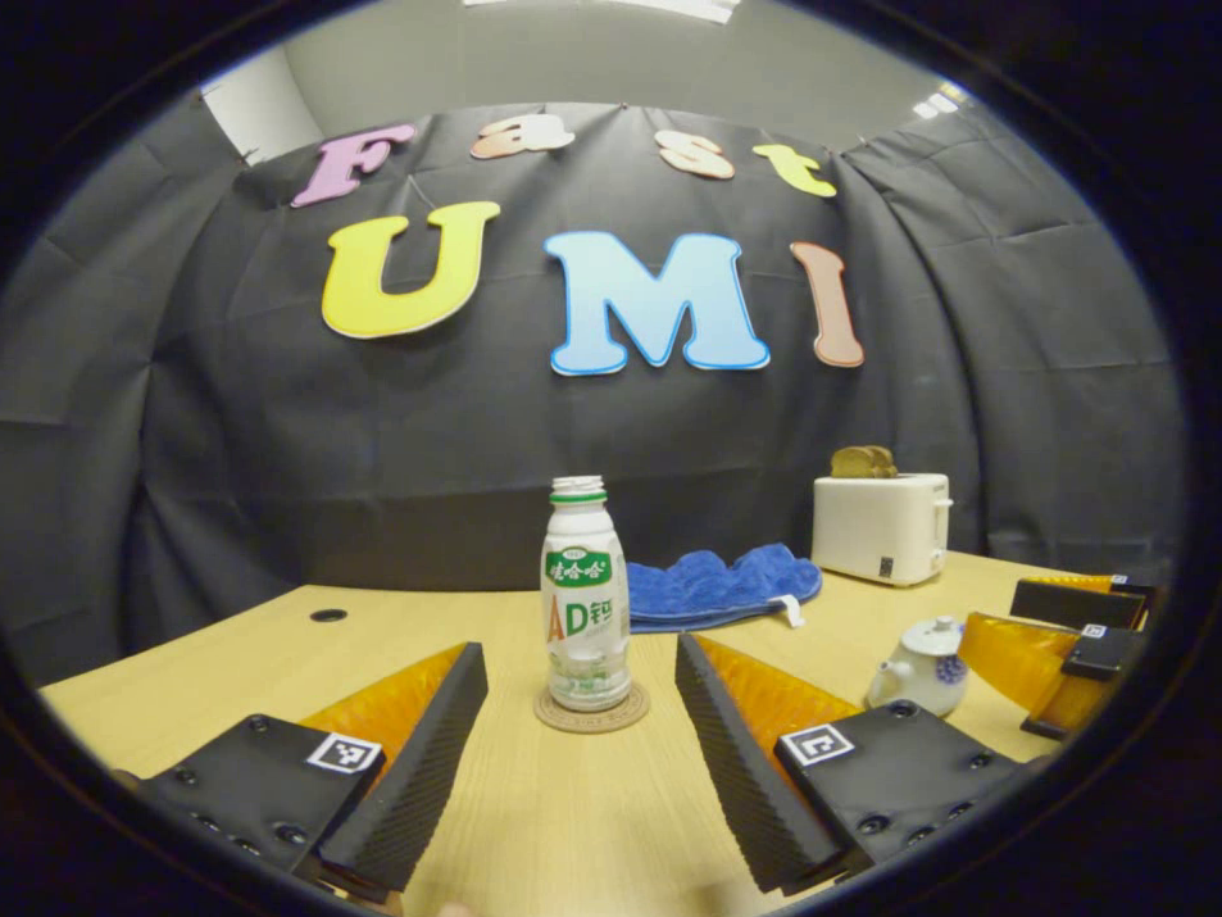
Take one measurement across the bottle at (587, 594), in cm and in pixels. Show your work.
Real size ~ 5.4 cm
Edges: (543, 596), (629, 593)
Apparent size = sqrt((629 - 543)**2 + (596 - 593)**2) = 86 px
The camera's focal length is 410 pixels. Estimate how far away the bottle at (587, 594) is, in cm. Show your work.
Distance = focal length * real size / apparent size = 410 * 5.4 / 86 = 25.7 cm
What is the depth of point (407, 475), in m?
0.553
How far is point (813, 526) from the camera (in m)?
0.579
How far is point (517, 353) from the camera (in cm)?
56.2
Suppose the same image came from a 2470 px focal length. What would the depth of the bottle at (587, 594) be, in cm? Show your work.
Distance = focal length * real size / apparent size = 2470 * 5.4 / 86 = 155.1 cm
